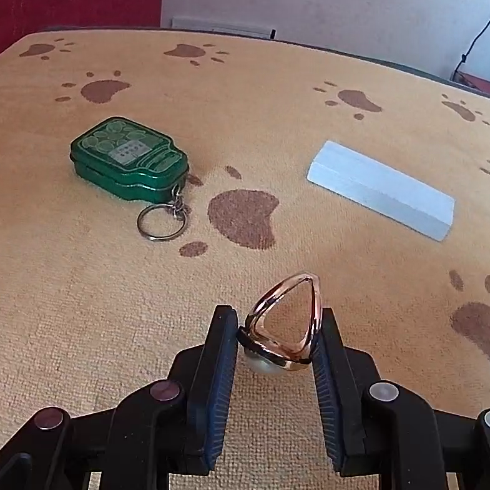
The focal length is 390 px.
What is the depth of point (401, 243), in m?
0.207
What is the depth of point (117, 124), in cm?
21.0
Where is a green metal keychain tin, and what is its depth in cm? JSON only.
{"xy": [122, 156], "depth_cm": 18.8}
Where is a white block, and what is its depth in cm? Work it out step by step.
Pixel: (341, 170)
Endpoints: (315, 158), (452, 221)
Apparent size = sqrt((452 - 315)^2 + (221 - 158)^2) = 151 px
Actual size ≈ 8.9 cm
Distance = focal length * actual size / apparent size = 390 * 8.9 / 151 = 23.0 cm
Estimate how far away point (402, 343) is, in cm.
15.9
